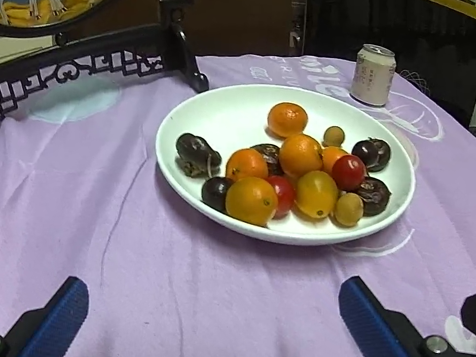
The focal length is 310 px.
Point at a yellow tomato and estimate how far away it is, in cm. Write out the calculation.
Location: (316, 193)
Endpoints: (306, 217), (324, 171)
Span in pixels = sqrt((324 - 306)^2 + (217 - 171)^2) = 49 px
Real span ≈ 3.9 cm
Depth = focal length * real span / span in pixels = 310 * 3.9 / 49 = 24.7 cm
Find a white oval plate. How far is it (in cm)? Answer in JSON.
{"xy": [212, 105], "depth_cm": 36.0}
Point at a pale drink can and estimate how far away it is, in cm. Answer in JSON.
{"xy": [374, 74], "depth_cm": 40.6}
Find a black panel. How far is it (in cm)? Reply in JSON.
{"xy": [400, 19], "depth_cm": 89.6}
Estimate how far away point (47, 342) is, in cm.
7.6
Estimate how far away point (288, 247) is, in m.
0.236
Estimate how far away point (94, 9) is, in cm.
35.5
